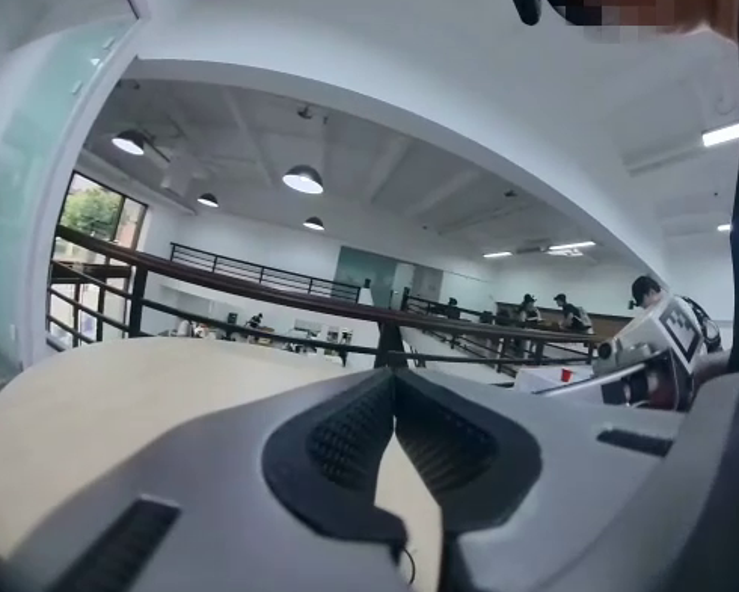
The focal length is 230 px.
Let me know the depth of the spot at x=303, y=117. Report lengths in m. No need to be exact. Answer: It's 2.2m away.
Find the real distance, not the image one, between the spot at x=243, y=159 and the spot at x=456, y=103. Report lengths in m. No need to be exact. Answer: Around 5.4m.
How long would a straight line from the spot at x=234, y=114 to the spot at x=300, y=62 be (m)? No need to be exact. Answer: Around 3.3m.
What's the camera's distance to the spot at x=300, y=62 (m)? No need to be exact. Answer: I'd say 0.9m.
At what distance from the camera does the spot at x=208, y=408 appear (m)? No need to be exact. Answer: 0.5m from the camera.
the camera and the spot at x=456, y=103 less than 2.8m apart? Answer: yep
How far does the camera sit from the spot at x=297, y=203 (m)? No need to be exact. Answer: Close to 5.5m.
camera to the spot at x=243, y=159 longer than camera to the spot at x=234, y=114? Answer: yep
